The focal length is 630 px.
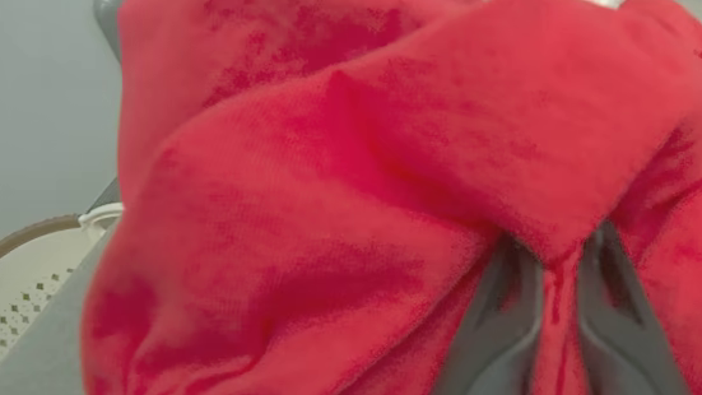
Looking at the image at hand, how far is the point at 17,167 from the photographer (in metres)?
0.695

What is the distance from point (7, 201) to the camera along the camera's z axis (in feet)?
2.262

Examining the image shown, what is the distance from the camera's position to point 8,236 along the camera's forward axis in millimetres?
690

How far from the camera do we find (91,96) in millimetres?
755

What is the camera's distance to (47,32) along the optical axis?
0.694 m

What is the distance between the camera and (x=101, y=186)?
78.8 cm
